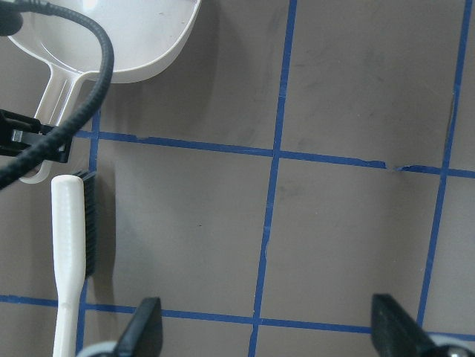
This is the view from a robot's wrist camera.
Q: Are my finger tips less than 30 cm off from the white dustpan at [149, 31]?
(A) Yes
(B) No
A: B
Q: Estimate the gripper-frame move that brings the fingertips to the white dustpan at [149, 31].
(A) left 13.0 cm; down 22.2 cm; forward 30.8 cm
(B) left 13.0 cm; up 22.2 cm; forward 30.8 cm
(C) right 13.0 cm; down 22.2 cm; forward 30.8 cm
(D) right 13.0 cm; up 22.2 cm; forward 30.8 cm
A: B
